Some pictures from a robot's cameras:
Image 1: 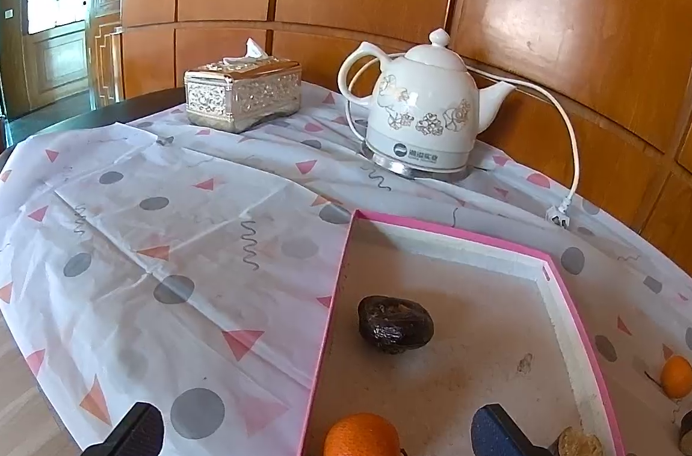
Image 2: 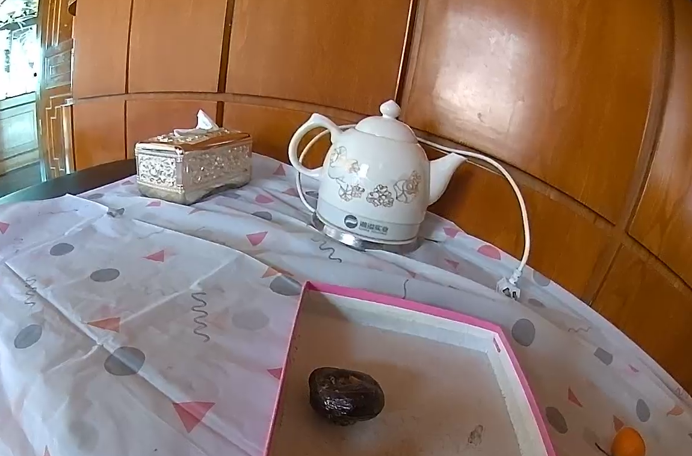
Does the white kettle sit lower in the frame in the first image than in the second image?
no
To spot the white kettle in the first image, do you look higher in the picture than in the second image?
yes
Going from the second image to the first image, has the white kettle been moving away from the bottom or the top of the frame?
the bottom
